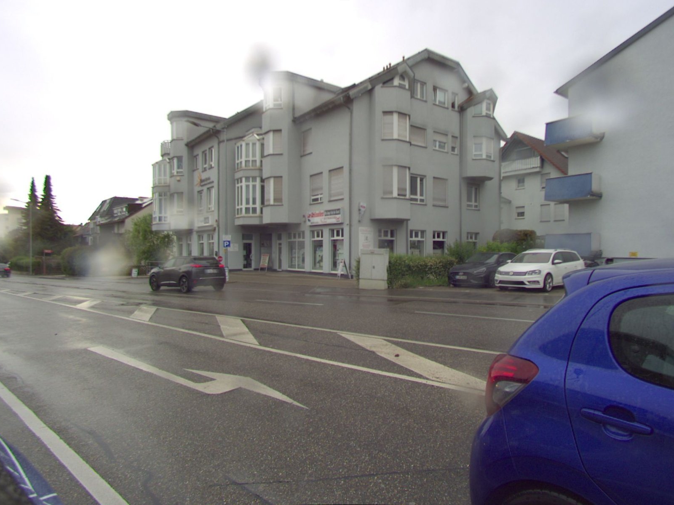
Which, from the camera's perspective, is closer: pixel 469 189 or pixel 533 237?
pixel 533 237

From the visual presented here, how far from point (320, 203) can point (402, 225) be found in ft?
16.3

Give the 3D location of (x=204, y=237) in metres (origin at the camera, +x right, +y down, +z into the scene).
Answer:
(-9.75, -1.07, 31.21)

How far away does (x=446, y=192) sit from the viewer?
26523mm

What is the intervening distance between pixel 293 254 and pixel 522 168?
2383cm

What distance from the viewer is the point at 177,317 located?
1052 cm

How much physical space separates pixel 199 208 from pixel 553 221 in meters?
30.1

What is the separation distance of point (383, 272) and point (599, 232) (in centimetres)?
1093

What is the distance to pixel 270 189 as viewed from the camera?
85.0 ft

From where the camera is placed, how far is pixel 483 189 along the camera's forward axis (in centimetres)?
2869

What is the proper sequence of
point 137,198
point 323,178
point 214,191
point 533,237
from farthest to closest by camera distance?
point 137,198 > point 214,191 > point 533,237 > point 323,178

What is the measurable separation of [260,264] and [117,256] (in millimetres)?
27558

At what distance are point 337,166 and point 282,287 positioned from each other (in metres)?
7.67

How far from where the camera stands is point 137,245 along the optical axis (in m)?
40.5

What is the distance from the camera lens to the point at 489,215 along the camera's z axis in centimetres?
2912

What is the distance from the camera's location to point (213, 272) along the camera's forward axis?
651 inches

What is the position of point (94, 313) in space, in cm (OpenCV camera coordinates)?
(-661, 161, 1161)

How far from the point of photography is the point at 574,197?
62.5 ft

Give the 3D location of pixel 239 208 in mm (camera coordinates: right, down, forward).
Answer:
(-6471, -2796, 27960)

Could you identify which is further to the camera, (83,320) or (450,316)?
(83,320)

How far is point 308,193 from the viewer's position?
83.5ft

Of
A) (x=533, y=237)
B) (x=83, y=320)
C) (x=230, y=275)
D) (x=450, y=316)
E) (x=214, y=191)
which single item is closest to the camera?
(x=450, y=316)

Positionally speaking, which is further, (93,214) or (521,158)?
(93,214)
